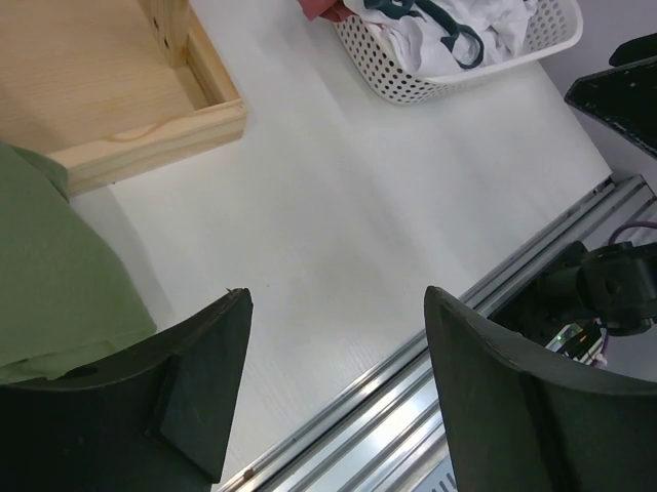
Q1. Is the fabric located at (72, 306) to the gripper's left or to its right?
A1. left

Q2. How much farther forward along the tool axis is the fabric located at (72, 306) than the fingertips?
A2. around 67 mm

